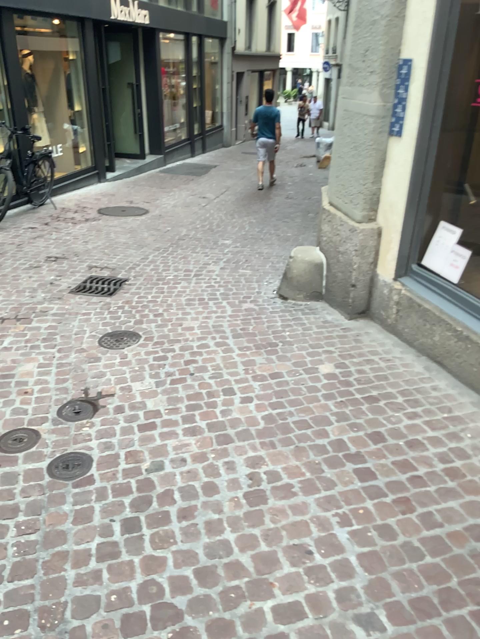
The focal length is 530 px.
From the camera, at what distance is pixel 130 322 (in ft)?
13.1

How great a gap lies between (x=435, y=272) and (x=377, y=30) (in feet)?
5.06

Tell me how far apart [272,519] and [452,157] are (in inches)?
99.3

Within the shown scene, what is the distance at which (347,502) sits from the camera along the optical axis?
2.19m

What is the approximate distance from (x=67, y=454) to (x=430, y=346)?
2176 mm

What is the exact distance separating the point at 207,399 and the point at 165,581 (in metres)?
1.20

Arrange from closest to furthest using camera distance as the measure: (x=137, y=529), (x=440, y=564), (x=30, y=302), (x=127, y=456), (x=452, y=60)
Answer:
1. (x=440, y=564)
2. (x=137, y=529)
3. (x=127, y=456)
4. (x=452, y=60)
5. (x=30, y=302)

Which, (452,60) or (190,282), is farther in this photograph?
(190,282)

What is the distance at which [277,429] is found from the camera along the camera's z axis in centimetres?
269

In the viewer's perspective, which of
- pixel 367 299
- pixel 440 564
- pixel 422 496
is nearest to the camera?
pixel 440 564

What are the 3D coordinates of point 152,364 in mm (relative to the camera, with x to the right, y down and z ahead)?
(-546, 328, 3340)

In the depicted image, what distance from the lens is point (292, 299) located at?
4328 mm

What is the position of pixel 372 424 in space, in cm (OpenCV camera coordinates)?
(68, 57, 270)

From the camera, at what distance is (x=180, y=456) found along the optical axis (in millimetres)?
2494

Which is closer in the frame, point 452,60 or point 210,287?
point 452,60

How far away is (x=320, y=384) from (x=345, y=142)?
184 cm

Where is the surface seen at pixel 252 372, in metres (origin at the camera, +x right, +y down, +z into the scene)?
(0.08, 0.36, 3.23)

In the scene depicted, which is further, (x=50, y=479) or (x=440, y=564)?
(x=50, y=479)

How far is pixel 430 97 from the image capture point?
3.13 meters

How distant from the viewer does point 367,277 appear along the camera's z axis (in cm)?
384

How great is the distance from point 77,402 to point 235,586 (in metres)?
1.49

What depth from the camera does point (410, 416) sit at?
276 cm

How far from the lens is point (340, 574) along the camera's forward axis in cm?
185
